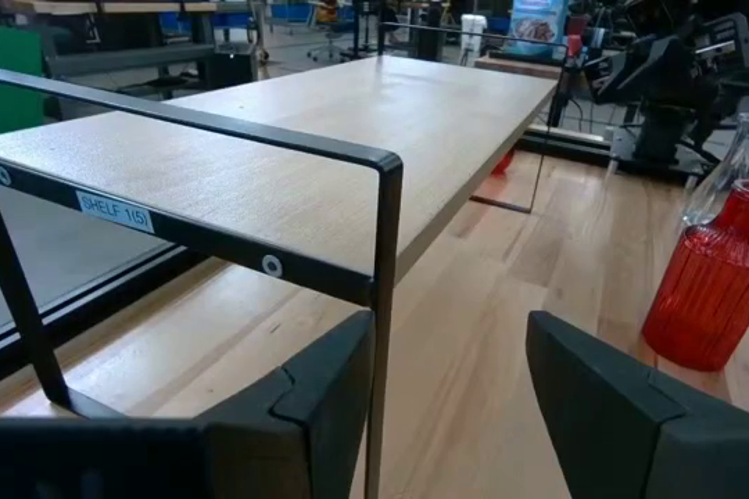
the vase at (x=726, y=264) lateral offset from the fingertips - Right 18.3 centimeters
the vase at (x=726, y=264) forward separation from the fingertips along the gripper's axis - 16.4 centimeters
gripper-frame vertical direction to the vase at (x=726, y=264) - Down
